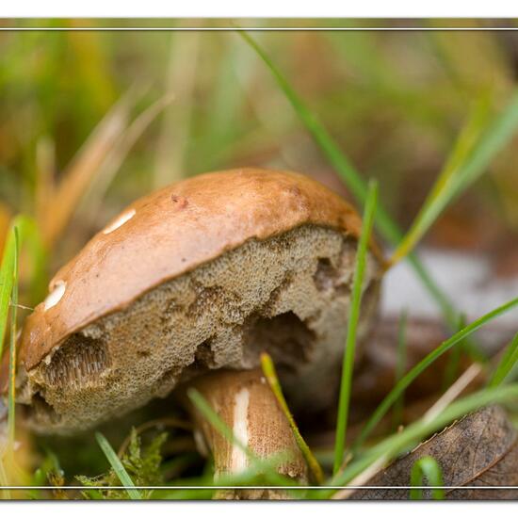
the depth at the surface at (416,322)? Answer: 10.3 inches.
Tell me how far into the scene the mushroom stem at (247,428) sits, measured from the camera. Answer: 8.2 inches.
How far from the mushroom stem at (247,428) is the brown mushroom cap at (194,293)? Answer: 1.5 inches.
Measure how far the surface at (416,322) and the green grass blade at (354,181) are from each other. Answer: 1.7 inches.
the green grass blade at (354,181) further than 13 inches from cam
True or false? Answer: False.
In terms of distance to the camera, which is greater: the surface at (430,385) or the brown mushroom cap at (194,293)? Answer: The surface at (430,385).
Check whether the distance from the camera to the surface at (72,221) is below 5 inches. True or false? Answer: False.
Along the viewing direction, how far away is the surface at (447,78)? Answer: 12.5 inches.
